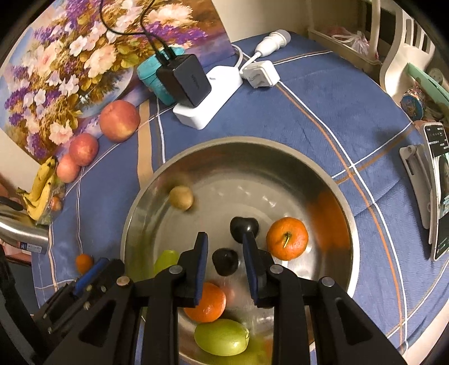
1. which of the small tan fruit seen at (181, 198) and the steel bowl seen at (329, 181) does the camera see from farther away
The small tan fruit.
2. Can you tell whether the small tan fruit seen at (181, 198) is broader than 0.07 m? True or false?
False.
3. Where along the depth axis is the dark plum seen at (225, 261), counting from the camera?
0.140 m.
